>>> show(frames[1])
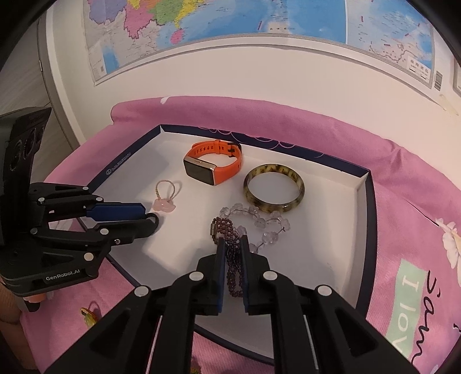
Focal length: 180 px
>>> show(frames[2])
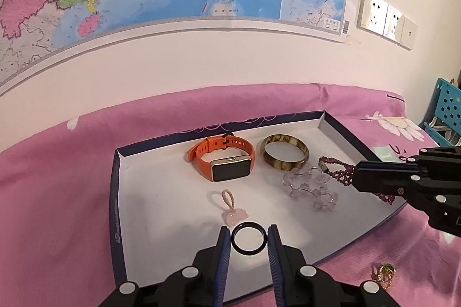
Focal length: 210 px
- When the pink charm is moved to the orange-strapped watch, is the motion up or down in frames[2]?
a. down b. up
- b. up
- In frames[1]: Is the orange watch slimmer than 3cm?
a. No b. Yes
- a. No
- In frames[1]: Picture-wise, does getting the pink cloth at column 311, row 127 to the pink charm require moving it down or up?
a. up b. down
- b. down
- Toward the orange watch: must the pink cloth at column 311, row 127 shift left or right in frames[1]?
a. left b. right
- a. left
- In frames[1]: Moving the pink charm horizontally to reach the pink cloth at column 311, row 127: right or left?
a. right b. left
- a. right
